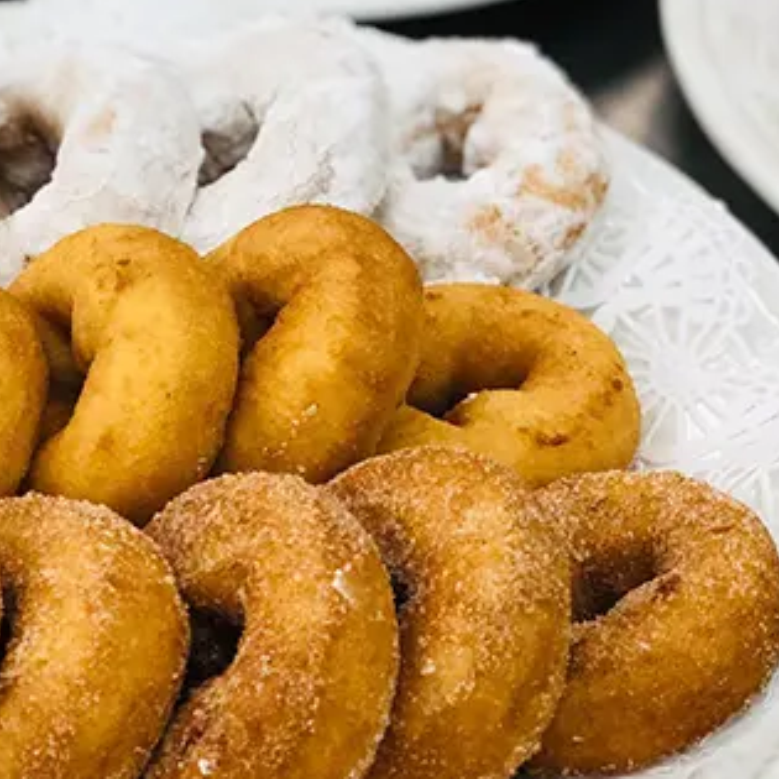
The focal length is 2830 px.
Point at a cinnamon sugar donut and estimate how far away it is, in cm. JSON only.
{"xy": [659, 619], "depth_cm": 56.8}
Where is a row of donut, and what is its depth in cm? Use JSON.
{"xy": [95, 144], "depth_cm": 66.8}
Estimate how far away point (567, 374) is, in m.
0.630
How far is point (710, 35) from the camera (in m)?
0.800
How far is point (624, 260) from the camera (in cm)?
69.8
